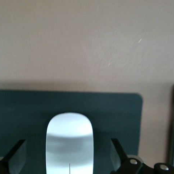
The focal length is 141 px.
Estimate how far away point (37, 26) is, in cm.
16.4
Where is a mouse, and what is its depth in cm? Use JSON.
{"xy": [69, 146], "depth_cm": 17.4}
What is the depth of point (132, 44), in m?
0.173
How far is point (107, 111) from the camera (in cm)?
18.3
